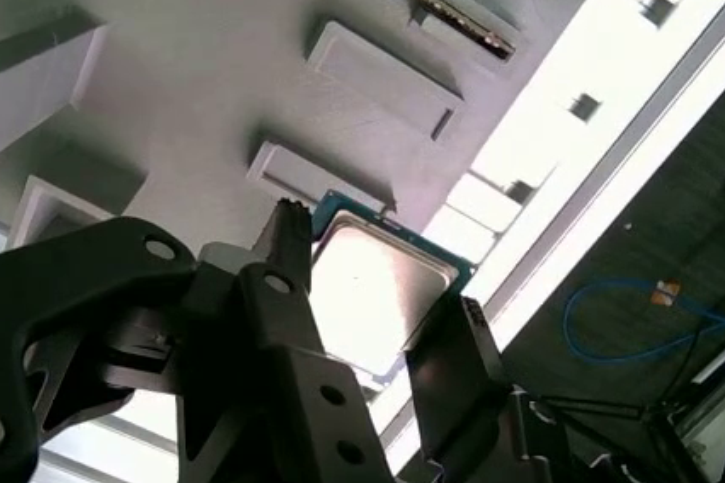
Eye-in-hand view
the labelled grey box at [342, 55] end-to-end length = 55 mm.
the labelled grey box at [342, 55] aperture needed = 16 mm.
